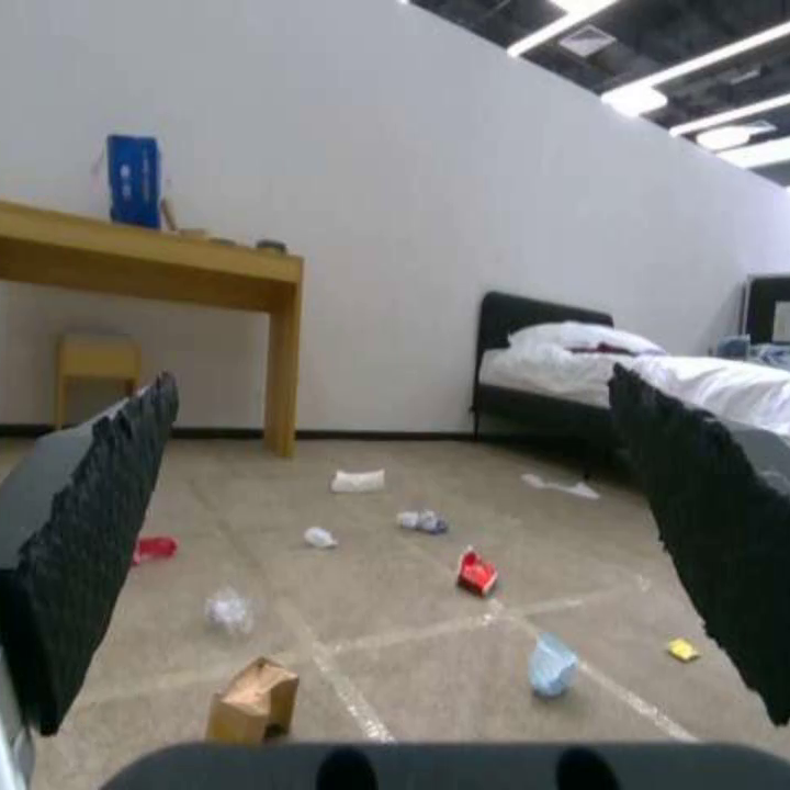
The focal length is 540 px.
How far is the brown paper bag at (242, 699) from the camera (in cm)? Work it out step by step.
True span ≈ 13.1 cm
Edges: (214, 694), (294, 709)
Apparent span = √((294 - 214)² + (709 - 694)²) = 81 px
Distance = focal length · true span / apparent span = 540 · 13.1 / 81 = 87.3 cm
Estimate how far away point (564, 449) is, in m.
3.894
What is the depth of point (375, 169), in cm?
335.5
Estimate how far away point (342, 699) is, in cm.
98.3
